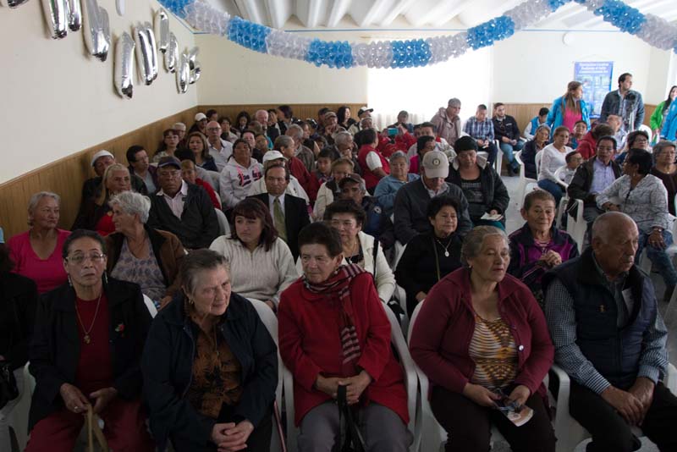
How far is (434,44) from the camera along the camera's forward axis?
557cm

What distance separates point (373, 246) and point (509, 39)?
9.99m

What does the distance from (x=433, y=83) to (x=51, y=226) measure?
10.6 meters

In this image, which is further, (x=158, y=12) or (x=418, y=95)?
(x=418, y=95)

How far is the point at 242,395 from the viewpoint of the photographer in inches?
73.4

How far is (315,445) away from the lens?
1.80 m

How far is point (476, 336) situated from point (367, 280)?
1.51ft

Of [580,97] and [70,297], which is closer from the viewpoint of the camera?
[70,297]

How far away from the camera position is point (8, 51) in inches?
119

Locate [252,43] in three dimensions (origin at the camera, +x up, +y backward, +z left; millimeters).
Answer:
(1780, -5141, 838)

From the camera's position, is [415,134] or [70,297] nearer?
[70,297]

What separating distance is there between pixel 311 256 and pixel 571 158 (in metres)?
4.10

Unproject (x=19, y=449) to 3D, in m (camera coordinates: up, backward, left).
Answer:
(-0.92, -2.17, 1.32)

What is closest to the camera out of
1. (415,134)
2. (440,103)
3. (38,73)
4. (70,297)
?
(70,297)

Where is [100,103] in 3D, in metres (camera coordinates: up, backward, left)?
(1.07, -4.63, 2.09)

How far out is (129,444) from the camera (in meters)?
1.82

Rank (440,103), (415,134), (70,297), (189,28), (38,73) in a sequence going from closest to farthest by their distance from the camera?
(70,297) → (38,73) → (415,134) → (189,28) → (440,103)

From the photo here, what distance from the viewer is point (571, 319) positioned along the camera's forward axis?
6.69 ft

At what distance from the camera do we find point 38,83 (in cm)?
344

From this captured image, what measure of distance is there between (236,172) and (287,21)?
26.0ft

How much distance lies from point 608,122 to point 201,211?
18.4ft

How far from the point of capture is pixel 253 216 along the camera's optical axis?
8.50ft

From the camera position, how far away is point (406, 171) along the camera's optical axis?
13.4 feet
